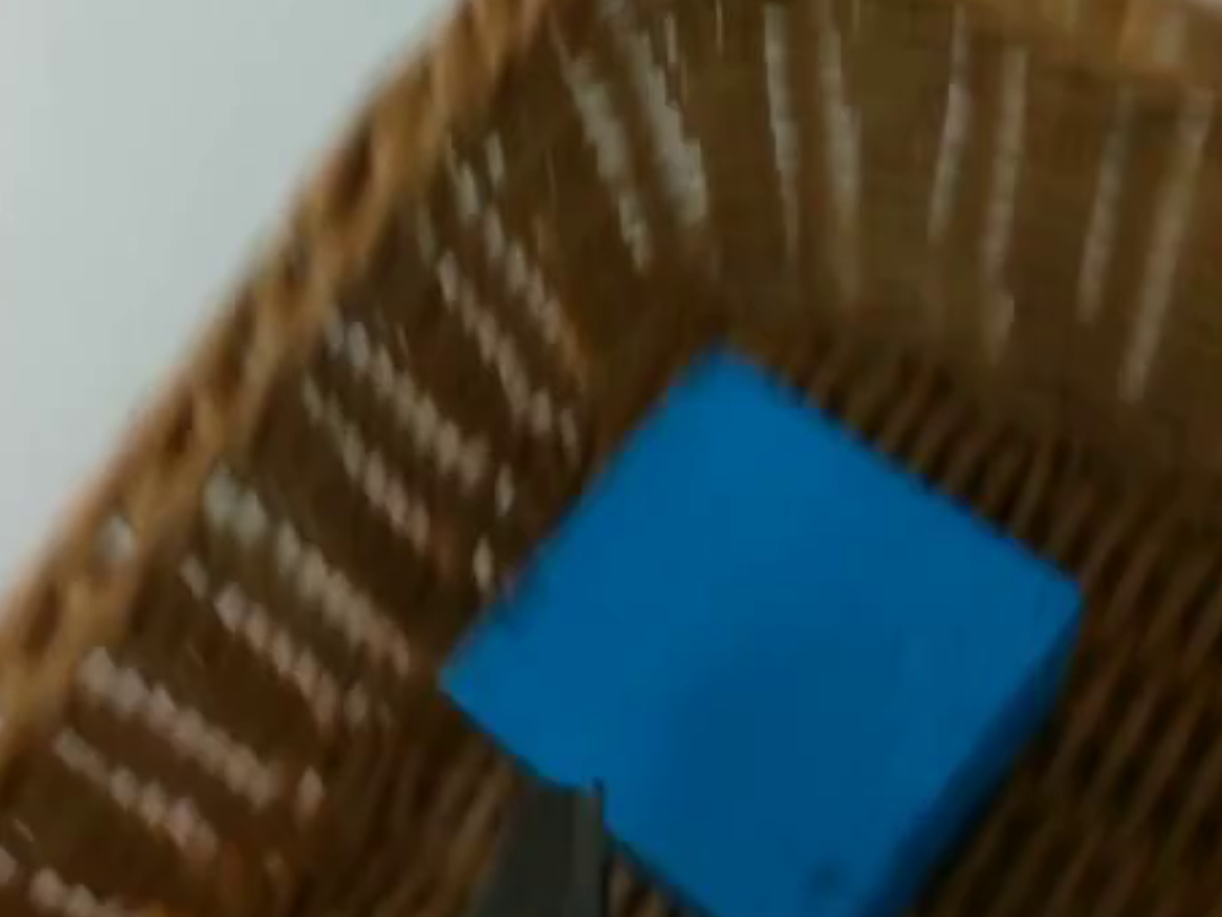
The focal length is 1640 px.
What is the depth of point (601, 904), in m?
0.10
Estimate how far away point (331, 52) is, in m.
0.30
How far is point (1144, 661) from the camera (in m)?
0.22
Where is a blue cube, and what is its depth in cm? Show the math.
Location: (771, 669)
Edge pixels: (626, 846), (923, 484)
Size in the image = √((923 − 626)² + (846 − 484)²) = 468 px
True size ≈ 5.0 cm
Depth = focal length × true size / size in the image = 1640 × 5.0 / 468 = 17.5 cm
